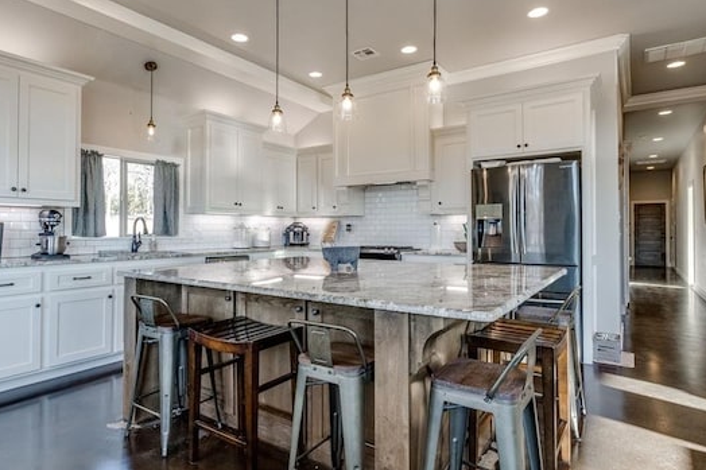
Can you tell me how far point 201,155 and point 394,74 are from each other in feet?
7.66

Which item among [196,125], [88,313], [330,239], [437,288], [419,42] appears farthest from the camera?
[330,239]

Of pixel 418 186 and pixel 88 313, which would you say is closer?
pixel 88 313

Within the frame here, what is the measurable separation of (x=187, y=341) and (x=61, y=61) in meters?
3.03

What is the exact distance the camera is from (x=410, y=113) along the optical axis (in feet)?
16.2

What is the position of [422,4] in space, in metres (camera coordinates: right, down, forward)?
(0.54, -1.80, 3.45)

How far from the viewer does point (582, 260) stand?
12.6 ft

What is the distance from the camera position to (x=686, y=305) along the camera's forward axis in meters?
6.84

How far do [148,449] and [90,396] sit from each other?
103 centimetres

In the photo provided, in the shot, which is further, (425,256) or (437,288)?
(425,256)

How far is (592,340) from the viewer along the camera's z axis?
3.99 m

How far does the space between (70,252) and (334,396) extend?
3219 mm

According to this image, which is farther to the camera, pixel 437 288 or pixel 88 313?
pixel 88 313

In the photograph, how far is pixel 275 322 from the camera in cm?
237

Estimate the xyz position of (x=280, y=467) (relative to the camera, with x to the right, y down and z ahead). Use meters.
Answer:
(-0.35, 1.13, 2.21)

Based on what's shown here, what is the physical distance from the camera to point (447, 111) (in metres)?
5.11

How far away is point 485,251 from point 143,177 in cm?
358

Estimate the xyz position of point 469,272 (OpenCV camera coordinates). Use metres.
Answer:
(0.66, 0.21, 2.60)

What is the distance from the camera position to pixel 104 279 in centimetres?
362

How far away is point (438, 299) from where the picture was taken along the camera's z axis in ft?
5.33

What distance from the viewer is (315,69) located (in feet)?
15.9

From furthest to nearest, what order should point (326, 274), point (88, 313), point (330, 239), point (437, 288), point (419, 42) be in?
point (330, 239), point (419, 42), point (88, 313), point (326, 274), point (437, 288)

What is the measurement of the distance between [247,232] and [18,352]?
301 cm
